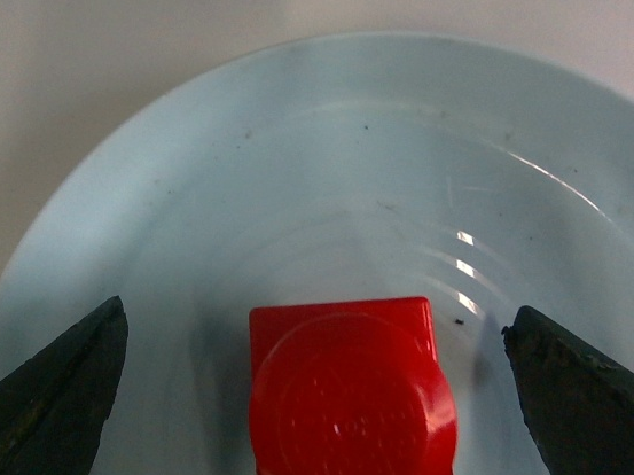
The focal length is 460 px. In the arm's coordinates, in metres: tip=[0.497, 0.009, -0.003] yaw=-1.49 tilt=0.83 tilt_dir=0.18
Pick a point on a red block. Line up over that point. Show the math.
Red block: at (350, 390)
Where the gripper would land: (317, 314)
Offset right in the picture ≈ 0.006 m
Offset up in the picture ≈ -0.014 m
Picture right, in the arm's axes = (cos(yaw), sin(yaw)) = (cos(-1.49), sin(-1.49)) = (0.081, -0.997)
Picture up, in the arm's axes = (-sin(yaw), cos(yaw)) = (0.997, 0.081)
Move = offset right * picture right + offset up * picture up = 0.006 * (0.081, -0.997) + (-0.014) * (0.997, 0.081) = (-0.013, -0.007) m
Target = tip + move = (0.497, 0.009) + (-0.013, -0.007) = (0.484, 0.002) m
Length of the move = sqrt((-0.013)^2 + (-0.007)^2) = 0.015 m
Lined up to begin with (within 0.02 m)? 0.015 < 0.02, so yes
